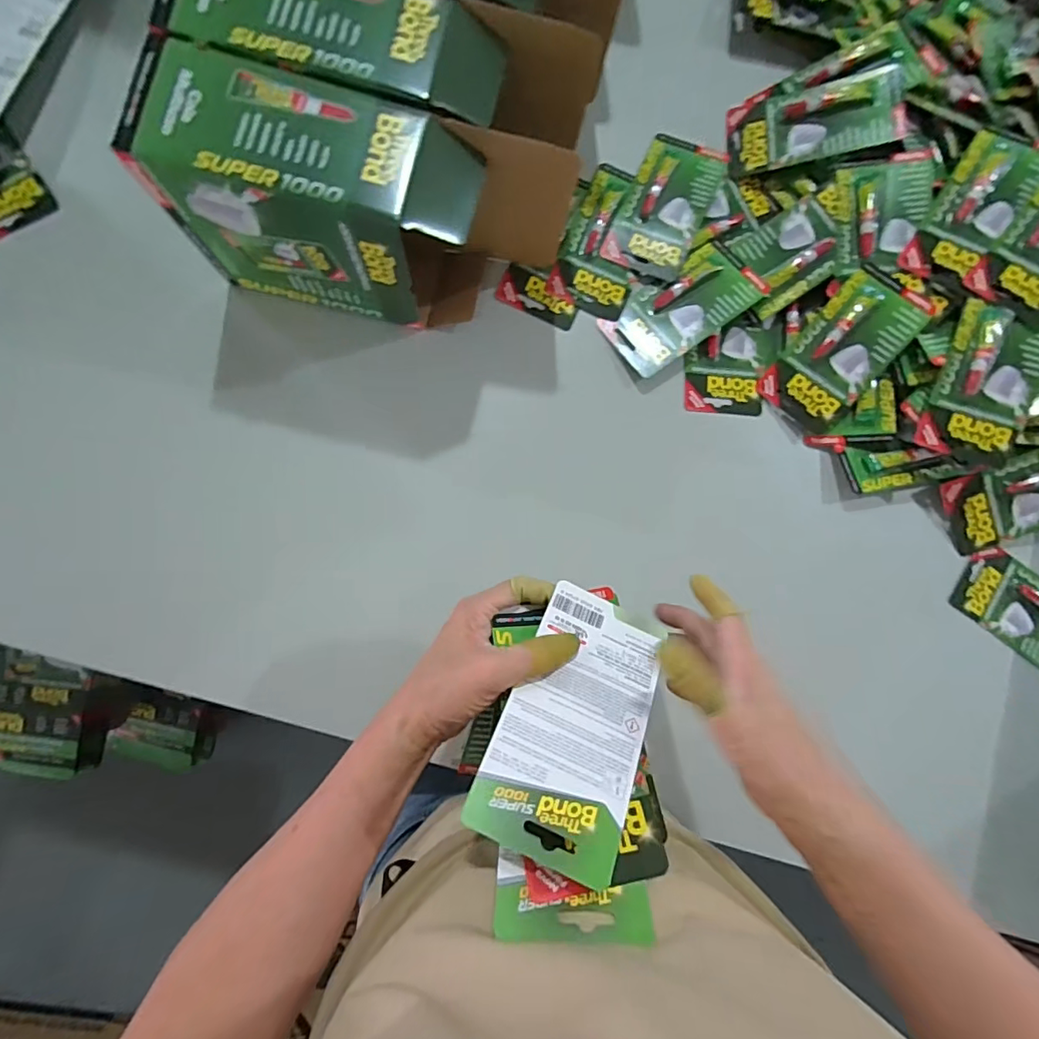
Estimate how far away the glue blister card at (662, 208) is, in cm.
56.3
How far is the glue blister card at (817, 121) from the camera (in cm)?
56.0
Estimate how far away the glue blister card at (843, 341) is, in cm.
54.1
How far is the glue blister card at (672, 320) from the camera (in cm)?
55.0
